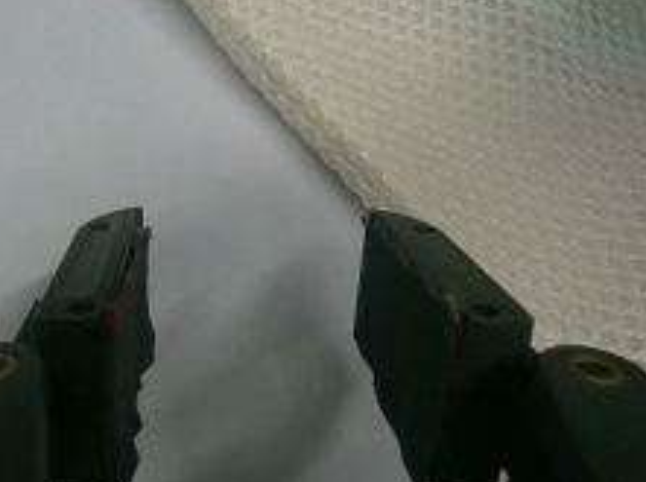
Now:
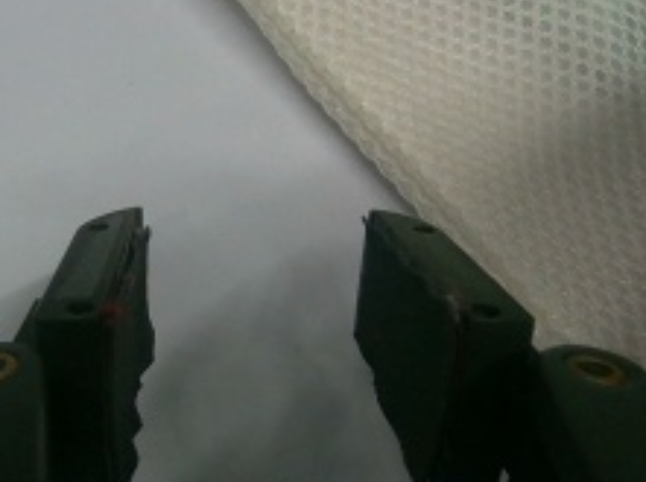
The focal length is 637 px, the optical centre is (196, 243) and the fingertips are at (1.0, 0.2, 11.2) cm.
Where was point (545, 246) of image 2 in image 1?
[492, 232]
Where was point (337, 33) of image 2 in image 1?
[275, 17]
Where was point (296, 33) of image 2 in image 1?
[233, 19]
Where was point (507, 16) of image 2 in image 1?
out of view
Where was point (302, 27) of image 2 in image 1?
[239, 12]
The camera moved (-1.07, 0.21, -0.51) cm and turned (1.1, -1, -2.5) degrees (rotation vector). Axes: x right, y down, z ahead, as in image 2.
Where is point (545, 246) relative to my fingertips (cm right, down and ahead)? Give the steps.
Same point in image 1: (492, 232)
Lens distortion: small
Without the rotation = (492, 232) rotated by (-1.1, 1, 2.5) degrees = (506, 257)
Parallax in x = 506 - 545 = -39 px
Pixels from centre = 506 - 196 = 310 px
Depth = (focal length × move right - pixels from centre × move ahead) / parallax = (637 × (-1.07) - 310 × (-0.51)) / (-39) = (-681.59 - (-158.1)) / (-39) = -523.49 / (-39) = 13.4 cm
Right of the camera = (x - centre x) × depth / focal length = (545 - 196) × 13.4 / 637 = 7.3 cm
Down from the camera = (y - centre y) × depth / focal length = (246 - 243) × 13.4 / 637 = 0.1 cm
From the fingertips = (right, down, depth) - fingertips = (7.3, 0.1, 13.4) - (1.0, 0.2, 11.2) = (6.3, -0.1, 2.2) cm
Is that point where the fingertips would close? no
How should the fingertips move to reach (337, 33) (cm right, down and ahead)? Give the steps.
Same point in image 1: (275, 17)
Lens distortion: small
Without the rotation = (275, 17) rotated by (-1.1, 1, 2.5) degrees = (295, 34)
Parallax in x = 295 - 337 = -42 px
Pixels from centre = 295 - 196 = 99 px
Depth = (focal length × move right - pixels from centre × move ahead) / parallax = (637 × (-1.07) - 99 × (-0.51)) / (-42) = (-681.59 - (-50.49)) / (-42) = -631.1 / (-42) = 15.0 cm
Right of the camera = (x - centre x) × depth / focal length = (337 - 196) × 15.0 / 637 = 3.3 cm
Down from the camera = (y - centre y) × depth / focal length = (33 - 243) × 15.0 / 637 = -4.9 cm
From the fingertips = (right, down, depth) - fingertips = (3.3, -4.9, 15.0) - (1.0, 0.2, 11.2) = (2.3, -5.1, 3.8) cm
Is that point where the fingertips would close? no
